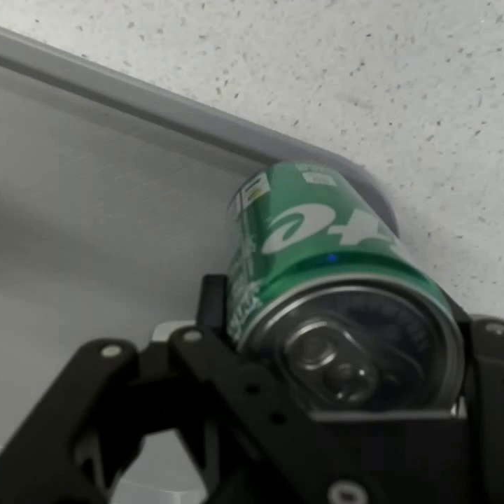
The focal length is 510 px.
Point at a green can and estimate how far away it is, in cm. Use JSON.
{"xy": [341, 313], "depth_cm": 11.5}
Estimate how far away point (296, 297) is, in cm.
11.4
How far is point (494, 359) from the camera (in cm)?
11.1
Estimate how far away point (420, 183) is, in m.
0.243
